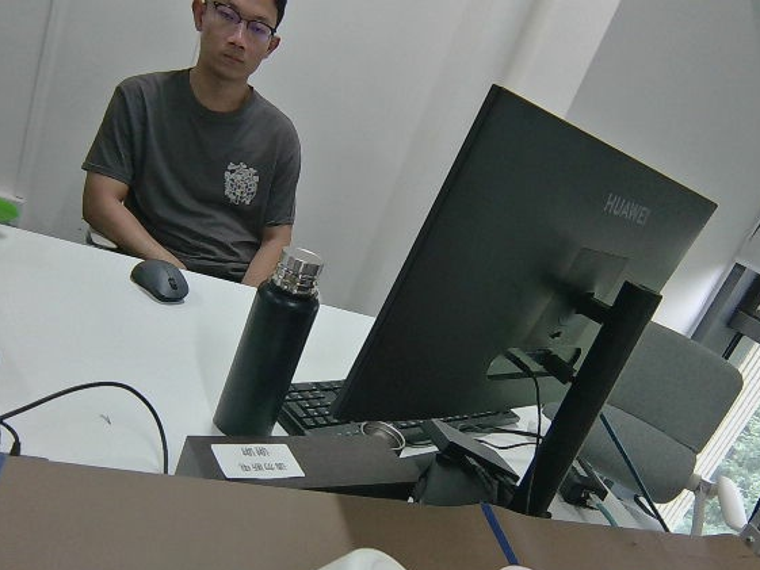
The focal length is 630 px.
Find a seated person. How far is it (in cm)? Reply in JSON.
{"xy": [203, 164], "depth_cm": 148.0}
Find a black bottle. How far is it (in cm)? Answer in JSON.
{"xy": [266, 345], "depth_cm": 67.4}
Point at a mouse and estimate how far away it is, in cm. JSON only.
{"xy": [157, 280], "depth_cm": 97.3}
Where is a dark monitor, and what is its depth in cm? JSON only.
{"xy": [520, 272], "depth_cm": 59.8}
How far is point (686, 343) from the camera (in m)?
1.622
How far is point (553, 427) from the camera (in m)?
0.696
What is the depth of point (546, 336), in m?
0.699
